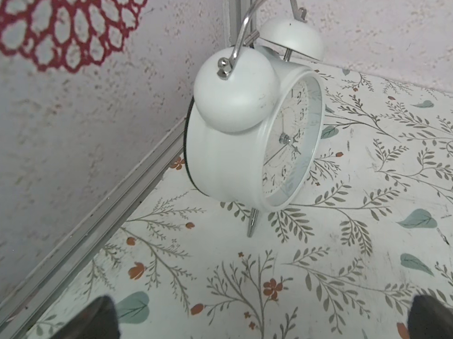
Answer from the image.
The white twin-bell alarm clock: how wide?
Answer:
About 12.4 cm.
